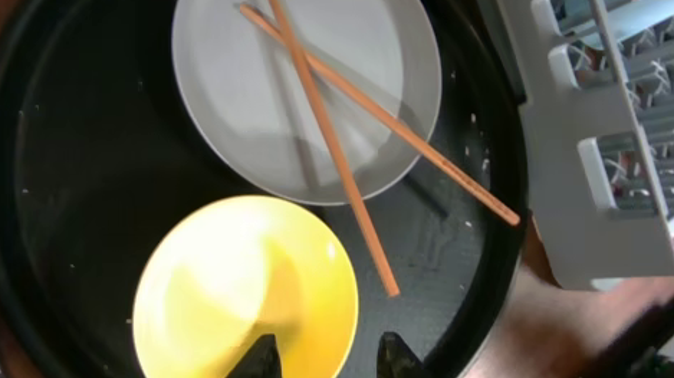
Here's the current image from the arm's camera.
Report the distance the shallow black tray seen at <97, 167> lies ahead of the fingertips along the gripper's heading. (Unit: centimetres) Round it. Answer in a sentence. For the fingertips to be even with the shallow black tray seen at <97, 167>, the arm must advance 17 centimetres.
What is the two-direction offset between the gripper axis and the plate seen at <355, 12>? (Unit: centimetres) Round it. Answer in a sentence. It's 2 centimetres right and 4 centimetres up in the gripper's frame.
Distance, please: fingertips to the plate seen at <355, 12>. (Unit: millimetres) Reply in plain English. Straight-line range from the fingertips to the plate seen at <355, 12>: 289 millimetres.
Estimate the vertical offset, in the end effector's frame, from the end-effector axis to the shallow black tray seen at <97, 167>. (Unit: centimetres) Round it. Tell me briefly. The gripper should go 3 centimetres down.
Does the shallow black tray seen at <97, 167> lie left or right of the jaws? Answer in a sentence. In the photo, the shallow black tray seen at <97, 167> is found to the left of the gripper.
